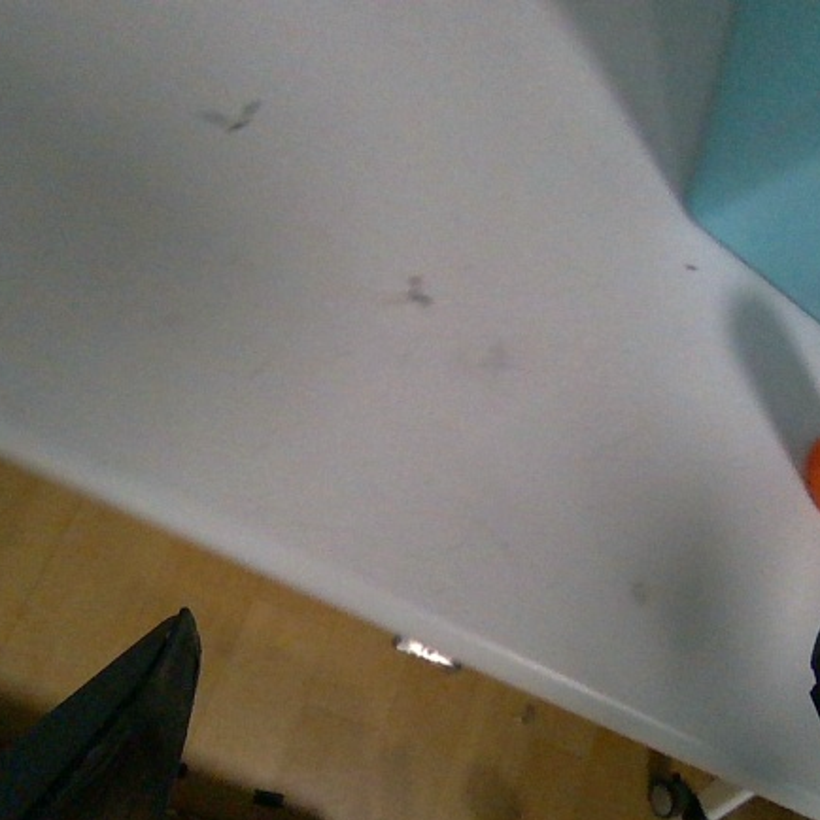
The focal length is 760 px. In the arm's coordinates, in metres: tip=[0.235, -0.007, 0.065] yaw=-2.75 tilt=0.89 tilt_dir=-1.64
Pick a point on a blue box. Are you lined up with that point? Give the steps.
Blue box: at (815, 187)
Going straight down, the gripper lands at: (31, 640)
Offset right in the image ≈ 0.222 m
Offset up in the image ≈ 0.192 m
Image right, in the arm's axes = (cos(yaw), sin(yaw)) = (cos(-2.75), sin(-2.75)) = (-0.924, -0.382)
Image up, in the arm's axes = (-sin(yaw), cos(yaw)) = (0.382, -0.924)
Move = offset right · image right + offset up · image up = 0.222 · (-0.924, -0.382) + 0.192 · (0.382, -0.924) = (-0.132, -0.262) m
New position = tip + move = (0.235, -0.007) + (-0.132, -0.262) = (0.103, -0.269) m
Distance to move = √((-0.132)² + (-0.262)²) = 0.293 m
Lined up (within 0.02 m)? 0.293 ≥ 0.02, so no
